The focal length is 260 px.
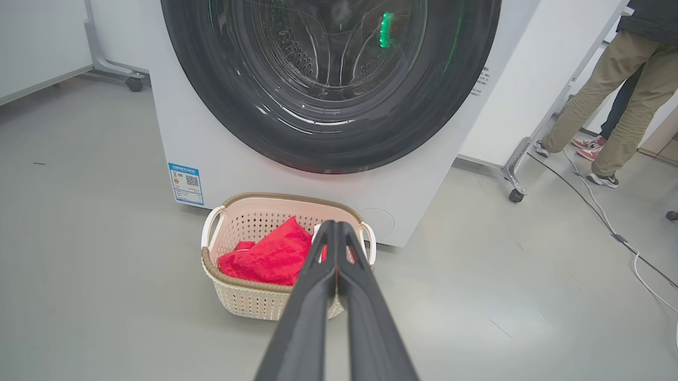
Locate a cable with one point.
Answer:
[637,255]

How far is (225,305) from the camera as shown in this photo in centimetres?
39.0

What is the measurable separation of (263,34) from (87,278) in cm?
47.4

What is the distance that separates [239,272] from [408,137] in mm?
351

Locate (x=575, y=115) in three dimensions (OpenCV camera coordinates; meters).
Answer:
(1.344, -0.428, 1.440)

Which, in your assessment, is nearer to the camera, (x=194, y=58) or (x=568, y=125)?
(x=194, y=58)

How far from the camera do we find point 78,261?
399 millimetres

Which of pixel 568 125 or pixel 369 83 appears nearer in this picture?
pixel 369 83

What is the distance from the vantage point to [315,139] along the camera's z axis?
1.495 ft

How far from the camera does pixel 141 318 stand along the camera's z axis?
37.4cm

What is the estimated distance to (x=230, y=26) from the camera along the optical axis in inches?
15.57

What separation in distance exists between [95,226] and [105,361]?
9.61 inches

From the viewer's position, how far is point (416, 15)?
375mm

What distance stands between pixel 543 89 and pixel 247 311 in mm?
1083

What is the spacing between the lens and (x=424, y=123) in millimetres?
412

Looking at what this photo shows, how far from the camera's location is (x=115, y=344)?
13.32 inches

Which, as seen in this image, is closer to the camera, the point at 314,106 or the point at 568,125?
the point at 314,106

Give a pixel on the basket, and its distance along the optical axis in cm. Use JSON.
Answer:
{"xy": [249, 298], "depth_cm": 37.1}

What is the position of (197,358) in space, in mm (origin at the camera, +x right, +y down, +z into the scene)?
(-205, 245, 363)
